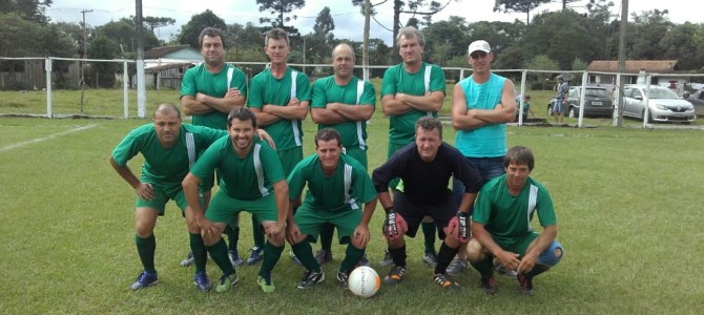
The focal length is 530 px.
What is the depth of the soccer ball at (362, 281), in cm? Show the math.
Endpoints: (347, 281), (381, 281)
Real size ≈ 23.9 cm
Size in pixels = 381 - 347 = 34 px
Distance from the camera = focal length * real size / size in pixels = 530 * 23.9 / 34 = 372.6 cm
